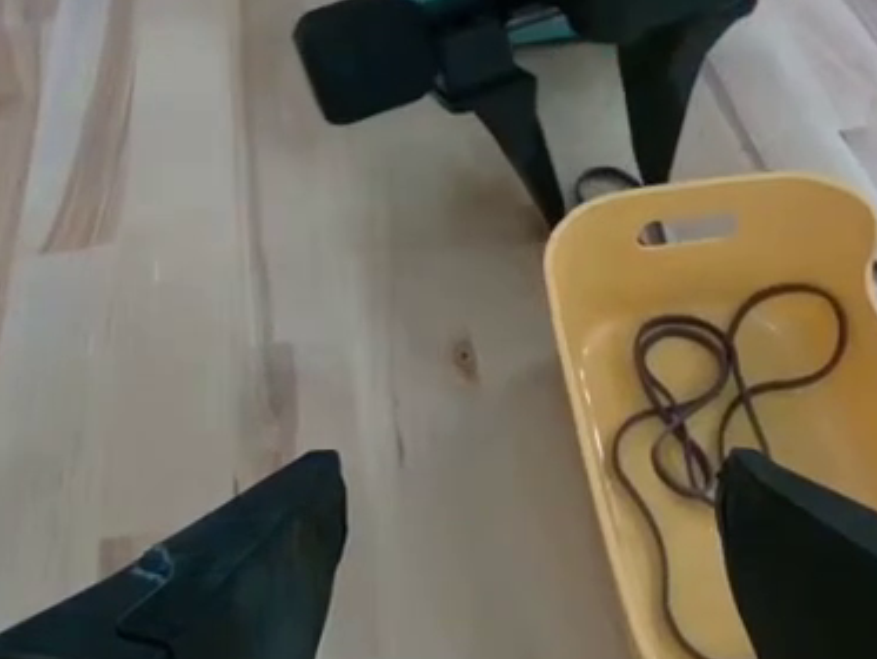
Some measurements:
**Question:** The gripper tips — how far from the yellow basket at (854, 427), in centimeters?
**Answer:** 17 centimeters

